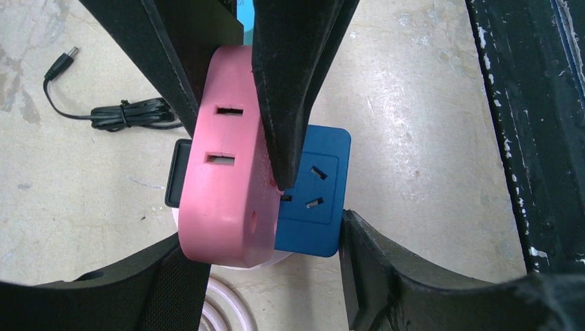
First claim: the pink block seen at <230, 196> is not nearer the camera than the blue socket block seen at <311, 203>. Second claim: the blue socket block seen at <311, 203> is not nearer the camera than the pink block seen at <230, 196>. Which is accurate, the first claim or the second claim?
A. the second claim
B. the first claim
A
Starting at the camera, which would the arm touch after the longer straight move, the blue socket block seen at <311, 203> or the pink block seen at <230, 196>?
A. the blue socket block
B. the pink block
A
